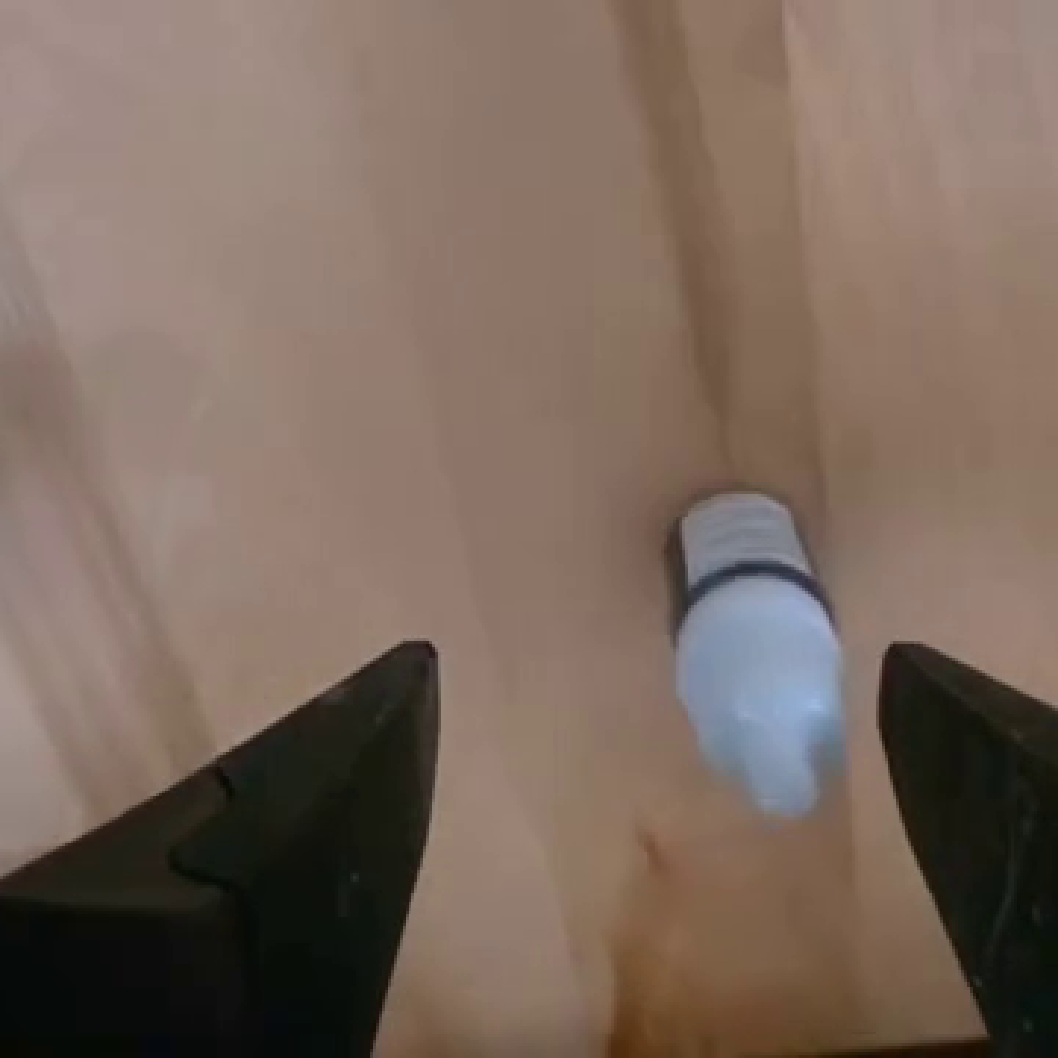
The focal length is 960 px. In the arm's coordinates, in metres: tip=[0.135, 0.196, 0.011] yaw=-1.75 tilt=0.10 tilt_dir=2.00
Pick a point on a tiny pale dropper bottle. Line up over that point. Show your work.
Tiny pale dropper bottle: pixel (750, 639)
Going straight down, the gripper lands at: (681, 693)
Offset right in the image ~ 0.007 m
Offset up in the image ~ 0.012 m
Image right, in the arm's axes = (cos(yaw), sin(yaw)) = (cos(-1.75), sin(-1.75)) = (-0.178, -0.984)
Image up, in the arm's axes = (-sin(yaw), cos(yaw)) = (0.984, -0.178)
Move = offset right * image right + offset up * image up = 0.007 * (-0.178, -0.984) + 0.012 * (0.984, -0.178) = (0.011, -0.009) m
Target = tip + move = (0.135, 0.196) + (0.011, -0.009) = (0.146, 0.187) m
Length of the move = sqrt(0.011**2 + (-0.009)**2) = 0.014 m
Lined up before moving (within 0.02 m)? 0.014 < 0.02, so yes
